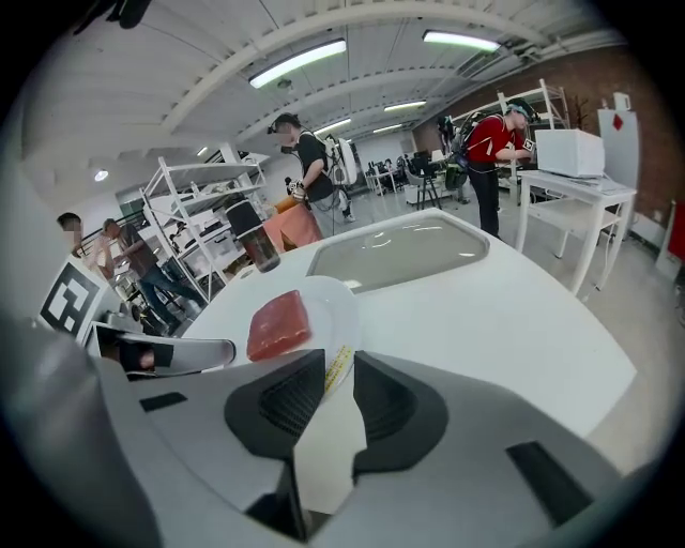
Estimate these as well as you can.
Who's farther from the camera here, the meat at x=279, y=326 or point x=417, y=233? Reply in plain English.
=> I think point x=417, y=233.
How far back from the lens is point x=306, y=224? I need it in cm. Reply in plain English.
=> Roughly 174.0 cm.
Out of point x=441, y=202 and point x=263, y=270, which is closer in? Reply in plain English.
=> I'd say point x=263, y=270.
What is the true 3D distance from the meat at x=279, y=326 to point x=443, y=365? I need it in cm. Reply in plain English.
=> Close to 15.9 cm.
